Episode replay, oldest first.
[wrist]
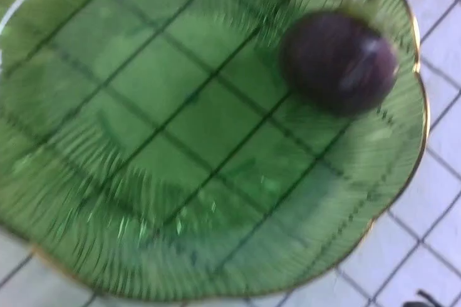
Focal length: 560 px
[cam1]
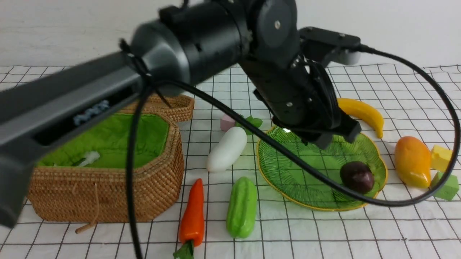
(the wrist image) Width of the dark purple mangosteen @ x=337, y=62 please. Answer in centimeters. Approx. 6.5 centimeters.
